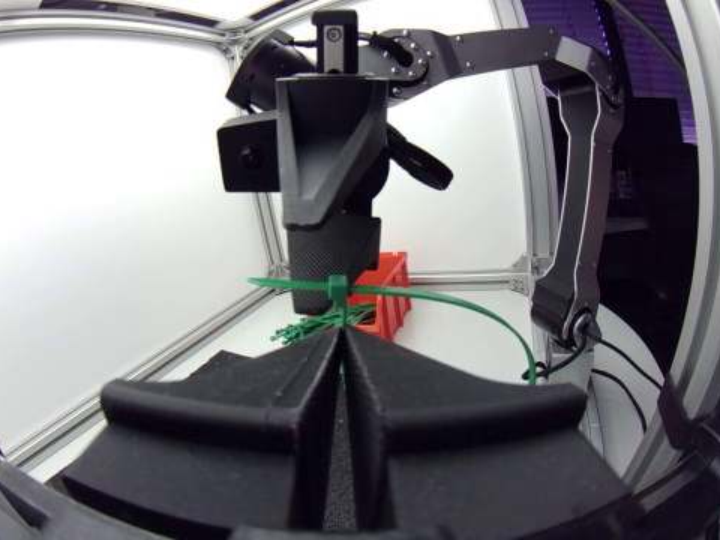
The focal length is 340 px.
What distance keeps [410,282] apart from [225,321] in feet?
1.546

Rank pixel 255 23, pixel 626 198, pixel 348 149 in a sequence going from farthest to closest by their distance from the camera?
1. pixel 626 198
2. pixel 255 23
3. pixel 348 149

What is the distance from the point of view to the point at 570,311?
0.336 metres

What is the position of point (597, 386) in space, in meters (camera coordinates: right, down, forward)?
(0.341, 0.172, 0.380)

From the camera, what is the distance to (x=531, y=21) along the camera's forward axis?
1723 mm

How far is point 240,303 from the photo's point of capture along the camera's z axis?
0.851 m

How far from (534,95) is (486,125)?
0.439 feet

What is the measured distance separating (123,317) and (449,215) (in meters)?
0.758

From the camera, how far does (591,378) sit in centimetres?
39.8

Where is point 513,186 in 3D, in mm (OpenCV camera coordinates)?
(347, -180, 692)

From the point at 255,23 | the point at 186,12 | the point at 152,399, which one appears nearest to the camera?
the point at 152,399

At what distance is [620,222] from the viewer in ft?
3.298

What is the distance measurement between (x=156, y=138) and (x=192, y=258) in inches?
11.84

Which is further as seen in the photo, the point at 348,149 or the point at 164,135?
the point at 164,135

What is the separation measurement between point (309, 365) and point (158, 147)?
30.74 inches

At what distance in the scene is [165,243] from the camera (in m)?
0.677

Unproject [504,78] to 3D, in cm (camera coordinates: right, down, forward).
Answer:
(32.2, -40.7, 60.7)

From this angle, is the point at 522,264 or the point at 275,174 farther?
the point at 522,264

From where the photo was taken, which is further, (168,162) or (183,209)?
(183,209)

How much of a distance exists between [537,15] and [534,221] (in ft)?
7.144

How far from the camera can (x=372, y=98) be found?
0.442 feet

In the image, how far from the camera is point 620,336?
1.516ft

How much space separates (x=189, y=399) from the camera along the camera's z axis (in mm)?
39
